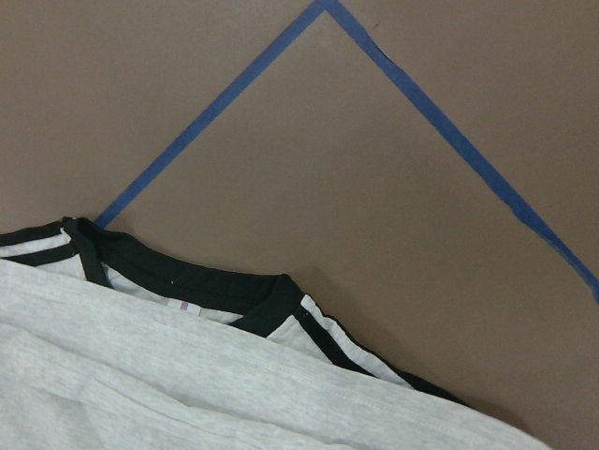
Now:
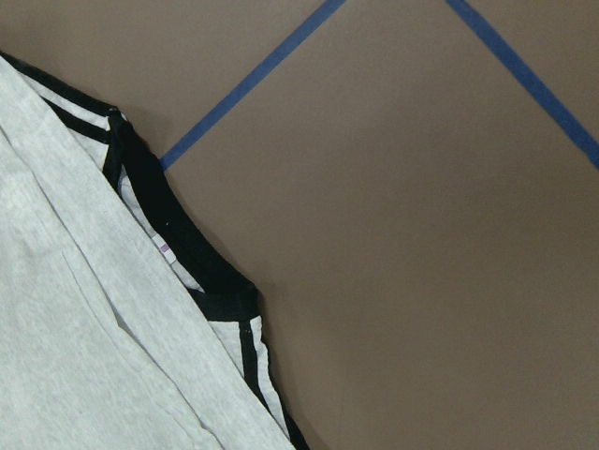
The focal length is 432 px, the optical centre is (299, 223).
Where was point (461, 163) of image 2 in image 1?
[405, 203]
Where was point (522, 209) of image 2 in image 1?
[466, 248]
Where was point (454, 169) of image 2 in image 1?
[398, 209]
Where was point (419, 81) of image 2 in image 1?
[361, 121]
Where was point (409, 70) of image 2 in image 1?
[350, 111]
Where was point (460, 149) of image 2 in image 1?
[403, 189]
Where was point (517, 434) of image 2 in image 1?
out of view
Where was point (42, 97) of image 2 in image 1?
out of view
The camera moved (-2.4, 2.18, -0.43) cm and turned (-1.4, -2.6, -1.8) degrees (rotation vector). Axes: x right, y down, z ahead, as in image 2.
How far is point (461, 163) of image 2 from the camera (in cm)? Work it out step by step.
Match in image 1: (405, 203)
Lens distortion: small
Corrected for the turn = (405, 203) rotated by (1.4, 2.6, 1.8) degrees = (427, 196)
Parallax in x = 427 - 461 = -34 px
Pixels from centre = 427 - 299 = 128 px
Depth = (focal length · move right - pixels from centre · move ahead) / parallax = (432 · (-2.4) - 128 · (-0.43)) / (-34) = (-1036.8 - (-55.04)) / (-34) = -981.76 / (-34) = 28.9 cm
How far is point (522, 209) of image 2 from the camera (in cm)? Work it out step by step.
Match in image 1: (466, 248)
Lens distortion: small
Corrected for the turn = (466, 248) rotated by (1.4, 2.6, 1.8) degrees = (488, 243)
Parallax in x = 488 - 522 = -34 px
Pixels from centre = 488 - 299 = 189 px
Depth = (focal length · move right - pixels from centre · move ahead) / parallax = (432 · (-2.4) - 189 · (-0.43)) / (-34) = (-1036.8 - (-81.27)) / (-34) = -955.53 / (-34) = 28.1 cm
